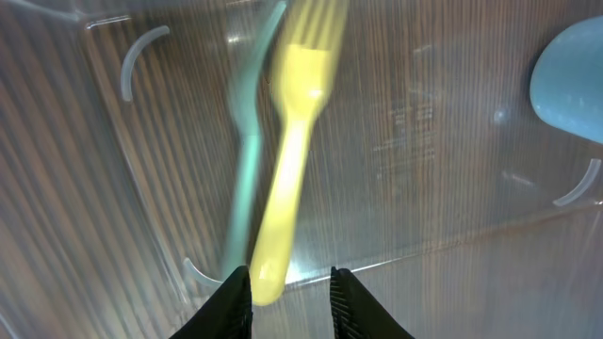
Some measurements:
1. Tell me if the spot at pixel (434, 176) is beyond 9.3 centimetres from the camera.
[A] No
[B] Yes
B
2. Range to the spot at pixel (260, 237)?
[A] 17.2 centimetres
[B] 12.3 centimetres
A
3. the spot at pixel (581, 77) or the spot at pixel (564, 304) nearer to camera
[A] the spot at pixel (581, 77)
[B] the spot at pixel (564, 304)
A
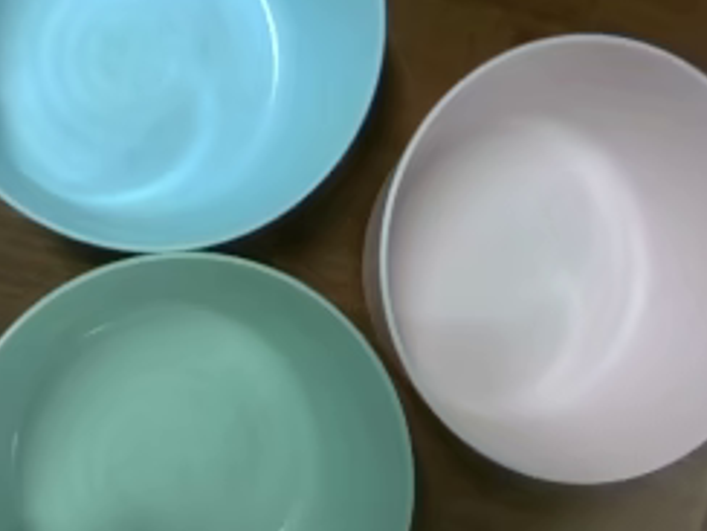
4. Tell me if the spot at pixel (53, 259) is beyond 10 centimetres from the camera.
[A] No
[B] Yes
B
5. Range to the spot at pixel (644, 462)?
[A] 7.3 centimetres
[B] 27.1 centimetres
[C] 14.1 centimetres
B
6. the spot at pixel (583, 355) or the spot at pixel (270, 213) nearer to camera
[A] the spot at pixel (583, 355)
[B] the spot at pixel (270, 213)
B
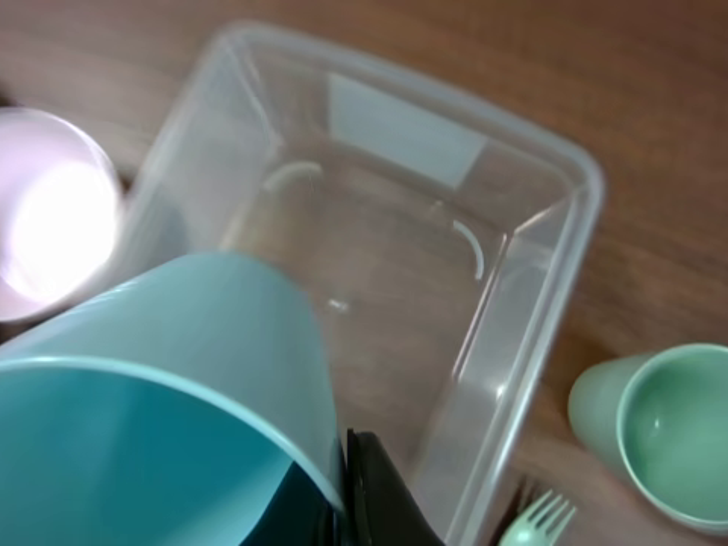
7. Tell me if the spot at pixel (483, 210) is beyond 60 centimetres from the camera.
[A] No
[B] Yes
A
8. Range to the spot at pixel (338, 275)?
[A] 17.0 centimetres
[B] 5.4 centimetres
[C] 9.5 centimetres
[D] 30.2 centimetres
D
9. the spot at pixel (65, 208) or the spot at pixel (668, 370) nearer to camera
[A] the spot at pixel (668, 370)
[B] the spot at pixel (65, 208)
A
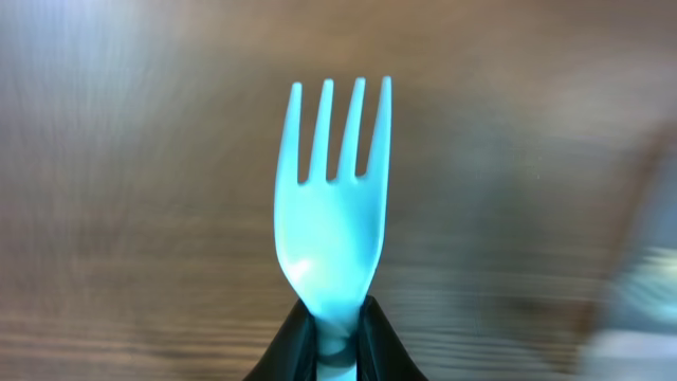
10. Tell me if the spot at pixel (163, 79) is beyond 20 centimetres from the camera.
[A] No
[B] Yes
A
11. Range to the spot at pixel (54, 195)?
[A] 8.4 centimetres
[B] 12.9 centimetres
B
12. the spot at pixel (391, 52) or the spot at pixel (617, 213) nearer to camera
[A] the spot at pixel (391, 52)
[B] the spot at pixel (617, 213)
A
